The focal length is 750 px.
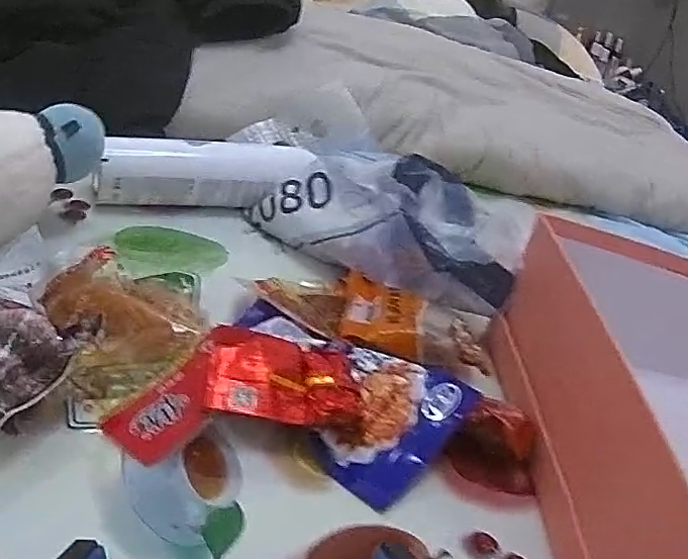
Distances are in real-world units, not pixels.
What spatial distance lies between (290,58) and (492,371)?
0.438 meters

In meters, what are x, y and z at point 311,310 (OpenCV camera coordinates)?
(-0.023, 0.022, 0.541)

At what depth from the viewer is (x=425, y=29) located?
135.8 centimetres

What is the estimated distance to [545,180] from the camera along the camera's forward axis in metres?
0.900

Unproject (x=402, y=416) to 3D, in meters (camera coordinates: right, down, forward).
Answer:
(0.037, 0.085, 0.469)

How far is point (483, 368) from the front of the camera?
524 millimetres

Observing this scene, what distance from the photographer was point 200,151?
64.0 cm

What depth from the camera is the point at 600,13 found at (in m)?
2.142

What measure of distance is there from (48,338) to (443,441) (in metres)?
0.242

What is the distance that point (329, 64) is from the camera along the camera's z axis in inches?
33.47

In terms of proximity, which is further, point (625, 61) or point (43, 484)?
point (625, 61)

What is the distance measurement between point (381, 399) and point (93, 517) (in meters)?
0.197

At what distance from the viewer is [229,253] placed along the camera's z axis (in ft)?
2.016

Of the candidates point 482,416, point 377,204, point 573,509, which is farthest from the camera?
point 377,204

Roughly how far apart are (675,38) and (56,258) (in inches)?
83.28

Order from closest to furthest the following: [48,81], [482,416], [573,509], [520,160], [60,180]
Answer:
[573,509] < [482,416] < [60,180] < [48,81] < [520,160]

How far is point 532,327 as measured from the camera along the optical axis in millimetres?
541

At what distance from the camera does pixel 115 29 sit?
2.433 ft

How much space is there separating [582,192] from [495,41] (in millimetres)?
583

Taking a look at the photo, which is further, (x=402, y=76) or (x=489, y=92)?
(x=489, y=92)

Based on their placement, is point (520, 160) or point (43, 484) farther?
point (520, 160)

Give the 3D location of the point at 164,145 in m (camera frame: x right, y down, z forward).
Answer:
(-0.151, -0.117, 0.630)

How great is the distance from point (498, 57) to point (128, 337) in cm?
104.5
